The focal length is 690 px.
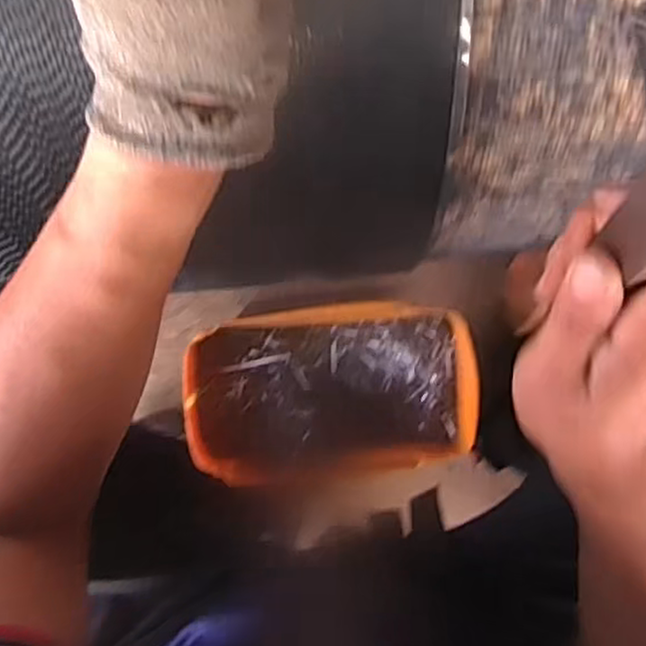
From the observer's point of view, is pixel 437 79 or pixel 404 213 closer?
pixel 437 79

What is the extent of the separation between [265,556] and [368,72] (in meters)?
0.410

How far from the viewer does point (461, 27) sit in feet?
1.077

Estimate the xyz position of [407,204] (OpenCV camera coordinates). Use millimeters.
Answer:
(52, -72, 419)

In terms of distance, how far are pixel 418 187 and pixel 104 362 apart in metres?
0.201

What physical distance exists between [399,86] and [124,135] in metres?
0.142

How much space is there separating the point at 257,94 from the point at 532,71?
0.155 metres

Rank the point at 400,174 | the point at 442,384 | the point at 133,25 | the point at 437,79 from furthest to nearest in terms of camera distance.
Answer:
1. the point at 442,384
2. the point at 400,174
3. the point at 437,79
4. the point at 133,25

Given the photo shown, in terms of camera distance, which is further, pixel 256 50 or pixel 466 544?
pixel 466 544

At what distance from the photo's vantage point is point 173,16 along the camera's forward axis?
243 millimetres

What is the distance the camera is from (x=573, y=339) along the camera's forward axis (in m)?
0.286

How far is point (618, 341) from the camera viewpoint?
28.2 centimetres

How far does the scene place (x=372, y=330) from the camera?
1.780ft

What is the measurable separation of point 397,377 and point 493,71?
0.861 ft

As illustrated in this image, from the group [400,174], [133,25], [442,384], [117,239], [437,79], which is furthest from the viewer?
[442,384]

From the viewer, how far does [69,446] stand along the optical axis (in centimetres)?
33.4

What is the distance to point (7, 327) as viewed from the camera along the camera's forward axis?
0.320 m

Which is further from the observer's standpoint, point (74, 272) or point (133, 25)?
point (74, 272)

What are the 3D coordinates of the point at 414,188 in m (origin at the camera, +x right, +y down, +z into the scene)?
(0.054, -0.079, 0.405)

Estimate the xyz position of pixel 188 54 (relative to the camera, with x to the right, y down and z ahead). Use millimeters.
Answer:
(-50, -100, 255)

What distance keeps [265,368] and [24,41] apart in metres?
0.290

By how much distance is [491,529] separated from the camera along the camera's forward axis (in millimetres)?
568

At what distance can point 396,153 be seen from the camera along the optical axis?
38.8 cm
